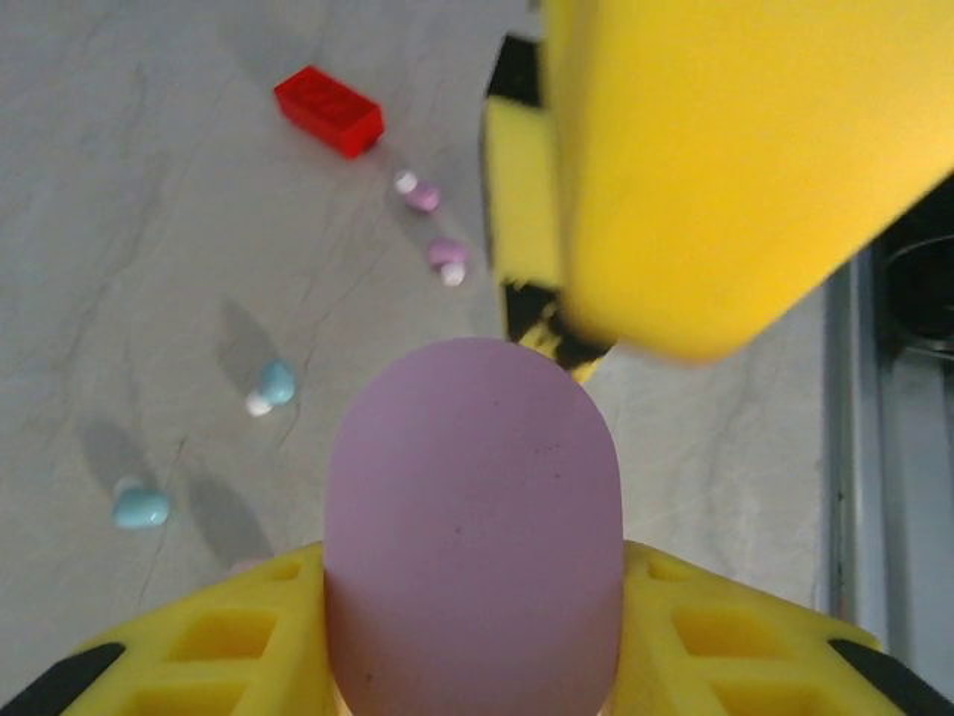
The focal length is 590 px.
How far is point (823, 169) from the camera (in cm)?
3.8
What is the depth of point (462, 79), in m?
0.395
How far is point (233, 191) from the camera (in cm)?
34.6
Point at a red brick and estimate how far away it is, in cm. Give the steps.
Location: (330, 111)
Opposite edges: (284, 81), (376, 141)
Span in the image = sqrt((376 - 284)^2 + (141 - 81)^2) = 110 px
Real span: about 6.8 cm
Distance = focal length * real span / span in the image = 590 * 6.8 / 110 = 36.5 cm
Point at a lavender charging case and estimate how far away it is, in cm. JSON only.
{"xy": [471, 522], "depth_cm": 7.3}
